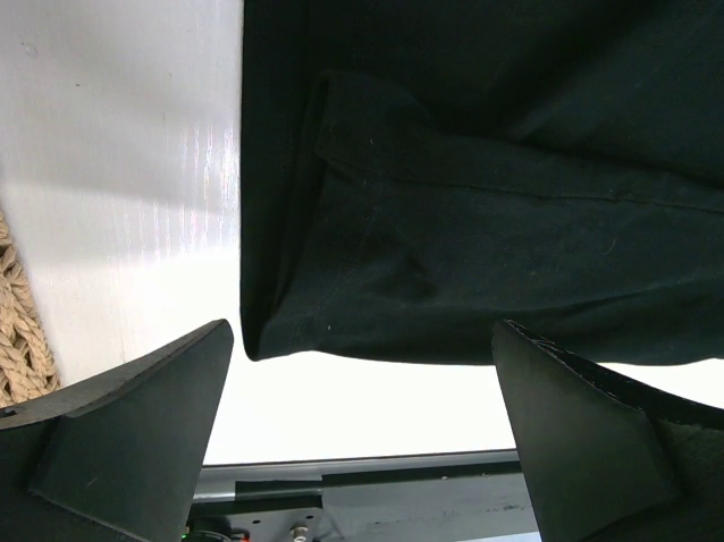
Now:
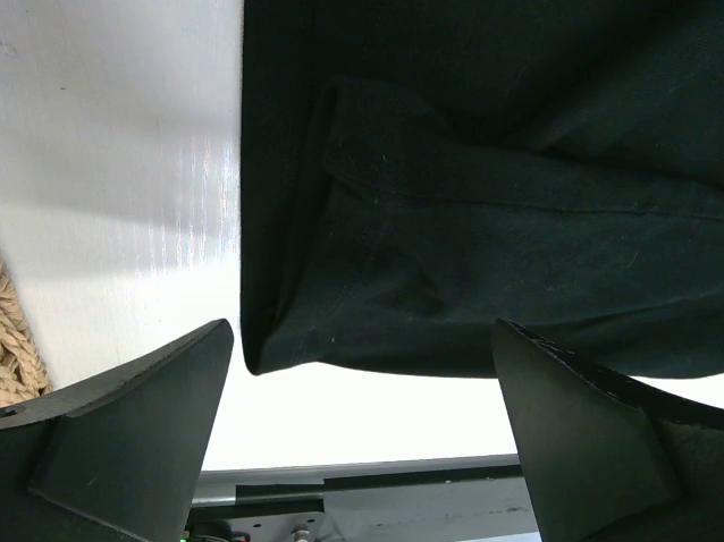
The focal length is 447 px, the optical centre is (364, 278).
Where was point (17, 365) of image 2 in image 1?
[28, 350]
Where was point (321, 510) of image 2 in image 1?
[320, 507]
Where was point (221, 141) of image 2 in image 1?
[223, 134]
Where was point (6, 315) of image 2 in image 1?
[18, 302]
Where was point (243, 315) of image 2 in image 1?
[242, 304]
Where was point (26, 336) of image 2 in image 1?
[37, 323]
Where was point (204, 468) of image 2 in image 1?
[204, 465]
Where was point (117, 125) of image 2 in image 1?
[126, 119]
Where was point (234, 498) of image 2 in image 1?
[233, 494]
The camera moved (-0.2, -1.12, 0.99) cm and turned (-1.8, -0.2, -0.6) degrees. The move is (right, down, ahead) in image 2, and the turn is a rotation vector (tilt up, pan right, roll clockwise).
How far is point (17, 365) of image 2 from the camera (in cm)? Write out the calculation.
Match in image 1: (28, 350)
Lens distortion: small
Without the rotation = (28, 350) rotated by (1.8, 0.2, 0.6) degrees = (31, 332)
Parallax in y = 332 - 365 = -33 px
Pixels from centre = 332 - 278 = 54 px
Depth = (focal length * move down - pixels from centre * move ahead) / parallax = (447 * (-1.12) - 54 * 0.99) / (-33) = (-500.64 - 53.46) / (-33) = -554.1 / (-33) = 16.8 cm
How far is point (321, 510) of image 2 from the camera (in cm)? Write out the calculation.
Match in image 1: (320, 507)
Lens distortion: small
Without the rotation = (320, 507) rotated by (1.8, 0.2, 0.6) degrees = (320, 489)
Parallax in y = 489 - 510 = -21 px
Pixels from centre = 489 - 278 = 211 px
Depth = (focal length * move down - pixels from centre * move ahead) / parallax = (447 * (-1.12) - 211 * 0.99) / (-21) = (-500.64 - 208.89) / (-21) = -709.53 / (-21) = 33.8 cm
